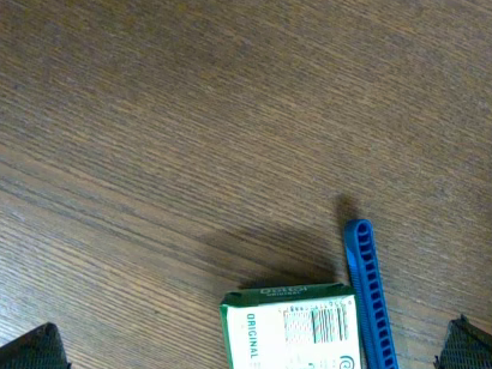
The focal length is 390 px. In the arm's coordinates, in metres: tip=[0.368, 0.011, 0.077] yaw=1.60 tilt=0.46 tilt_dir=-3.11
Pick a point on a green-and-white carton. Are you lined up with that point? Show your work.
Green-and-white carton: pixel (292, 338)
Spot straight below the gripper: (254, 281)
Gap right in the image ≈ 0.015 m
Gap up in the image ≈ -0.019 m
Image right, in the arm's axes = (cos(yaw), sin(yaw)) = (cos(1.60), sin(1.60)) = (-0.029, 1.000)
Image up, in the arm's axes = (-sin(yaw), cos(yaw)) = (-1.000, -0.029)
Move = gap right × image right + gap up × image up = 0.015 × (-0.029, 1.000) + (-0.019) × (-1.000, -0.029) = (0.019, 0.016) m
Goal = tip + move = (0.368, 0.011) + (0.019, 0.016) = (0.387, 0.027) m
Length of the move = √(0.019² + 0.016²) = 0.025 m
Lined up (within 0.02 m)? 0.025 ≥ 0.02, so no
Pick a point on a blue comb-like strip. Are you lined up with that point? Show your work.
Blue comb-like strip: pixel (358, 229)
Spot straight below the gripper: (254, 281)
Gap right in the image ≈ 0.047 m
Gap up in the image ≈ 0.024 m
Image right, in the arm's axes = (cos(yaw), sin(yaw)) = (cos(1.60), sin(1.60)) = (-0.029, 1.000)
Image up, in the arm's axes = (-sin(yaw), cos(yaw)) = (-1.000, -0.029)
Move = gap right × image right + gap up × image up = 0.047 × (-0.029, 1.000) + 0.024 × (-1.000, -0.029) = (-0.025, 0.046) m
Goal = tip + move = (0.368, 0.011) + (-0.025, 0.046) = (0.343, 0.057) m
Length of the move = √((-0.025)² + 0.046²) = 0.052 m
Lined up (within 0.02 m)? 0.052 ≥ 0.02, so no
